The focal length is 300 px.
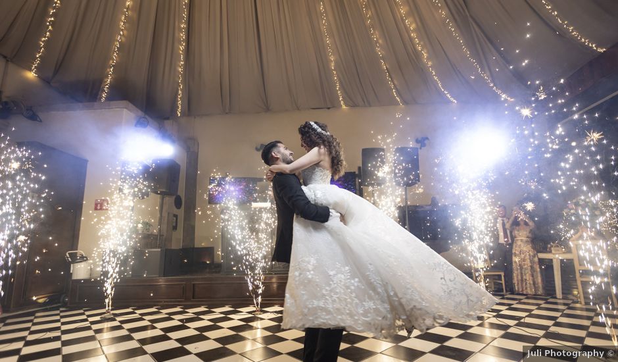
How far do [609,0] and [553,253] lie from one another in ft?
10.4

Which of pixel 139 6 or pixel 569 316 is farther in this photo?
pixel 139 6

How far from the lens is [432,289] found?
4.23ft

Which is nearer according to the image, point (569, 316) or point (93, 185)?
point (569, 316)

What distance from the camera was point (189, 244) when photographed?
6059mm

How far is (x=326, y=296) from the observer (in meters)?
1.21

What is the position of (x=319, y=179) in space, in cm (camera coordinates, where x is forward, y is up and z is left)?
(160, 1, -5)

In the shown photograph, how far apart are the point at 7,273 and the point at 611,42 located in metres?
7.94

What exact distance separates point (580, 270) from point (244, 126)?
19.9ft

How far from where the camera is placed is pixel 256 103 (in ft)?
19.9

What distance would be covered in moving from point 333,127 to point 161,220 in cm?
378

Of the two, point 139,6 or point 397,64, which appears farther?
point 397,64

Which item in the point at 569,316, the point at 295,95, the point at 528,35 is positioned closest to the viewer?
the point at 569,316

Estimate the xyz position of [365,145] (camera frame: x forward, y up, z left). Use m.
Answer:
(6.28, 0.75, -1.19)

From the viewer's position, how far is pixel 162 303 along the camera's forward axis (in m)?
4.18

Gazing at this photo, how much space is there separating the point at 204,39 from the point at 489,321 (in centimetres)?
518

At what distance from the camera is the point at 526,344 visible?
222 centimetres

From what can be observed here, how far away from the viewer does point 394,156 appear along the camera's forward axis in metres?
5.24

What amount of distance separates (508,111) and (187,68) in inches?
228

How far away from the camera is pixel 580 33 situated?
3498mm

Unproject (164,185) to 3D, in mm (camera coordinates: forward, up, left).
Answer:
(4941, -70, 2371)

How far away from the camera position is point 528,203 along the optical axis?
5.51 meters

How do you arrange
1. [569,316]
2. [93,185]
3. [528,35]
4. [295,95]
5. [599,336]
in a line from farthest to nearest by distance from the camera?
1. [295,95]
2. [93,185]
3. [528,35]
4. [569,316]
5. [599,336]
